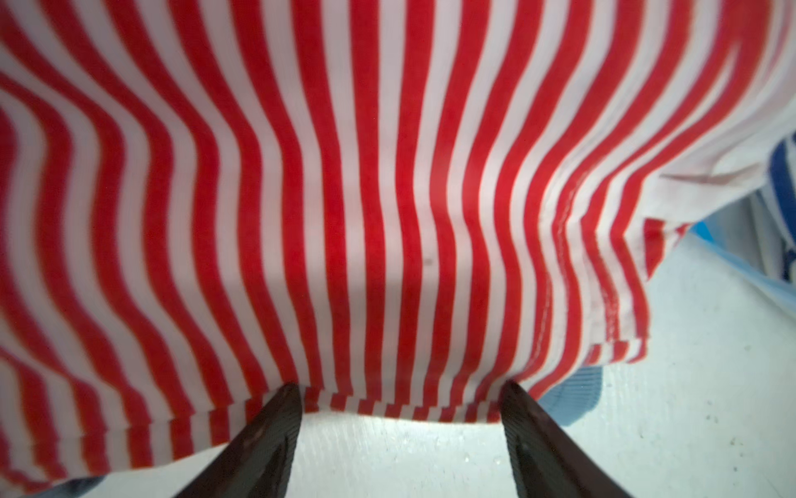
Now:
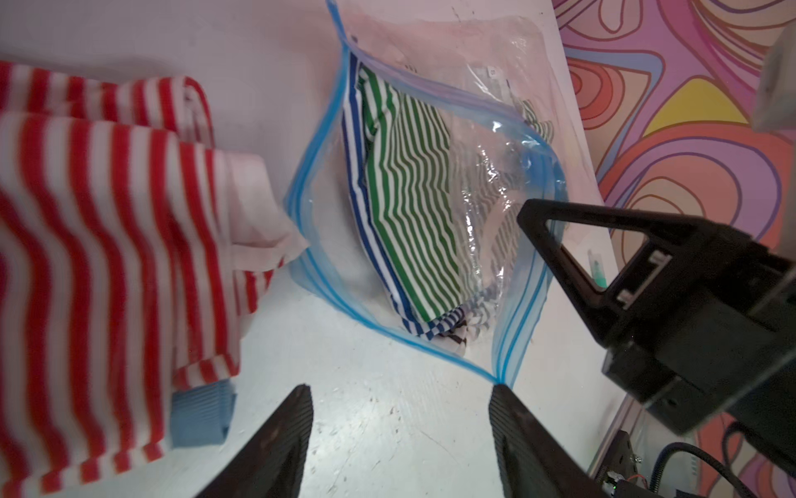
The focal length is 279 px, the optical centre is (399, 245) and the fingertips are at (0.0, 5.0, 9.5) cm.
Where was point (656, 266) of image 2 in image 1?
out of view
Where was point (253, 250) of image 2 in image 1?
[691, 187]
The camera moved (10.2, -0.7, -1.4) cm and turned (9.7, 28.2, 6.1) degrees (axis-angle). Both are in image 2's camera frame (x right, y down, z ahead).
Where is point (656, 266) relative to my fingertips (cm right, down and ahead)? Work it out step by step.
Same point in image 1: out of view, so can't triangulate
Estimated depth ≈ 12.9 cm
Right of the camera = (x − centre x) × depth ÷ focal length = (656 − 399) × 12.9 ÷ 279 = 11.9 cm
Down from the camera = (y − centre y) × depth ÷ focal length = (266 − 245) × 12.9 ÷ 279 = 1.0 cm
From the fingertips = (right, down, depth) − fingertips = (11.9, 1.0, 12.9) − (0.0, 5.0, 9.5) = (11.9, -4.0, 3.4) cm
Between the fingers? no
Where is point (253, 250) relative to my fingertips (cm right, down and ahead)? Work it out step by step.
Same point in image 1: (691, 187)
Lens distortion: small
Corrected for the turn = (691, 187) rotated by (-9.7, -28.2, -6.1) degrees = (484, 229)
Disparity in x = 484 − 253 = 231 px
Pixels from centre = 484 − 399 = 85 px
Depth = (focal length × move right − pixels from centre × move ahead) ÷ disparity = (279 × 10.2 − 85 × (-1.4)) ÷ 231 = (2845.8 − (-119)) ÷ 231 = 2964.8 ÷ 231 = 12.8 cm
Right of the camera = (x − centre x) × depth ÷ focal length = (253 − 399) × 12.8 ÷ 279 = -6.7 cm
Down from the camera = (y − centre y) × depth ÷ focal length = (250 − 245) × 12.8 ÷ 279 = 0.2 cm
From the fingertips = (right, down, depth) − fingertips = (-6.7, 0.2, 12.8) − (0.0, 5.0, 9.5) = (-6.7, -4.8, 3.3) cm
Between the fingers? no
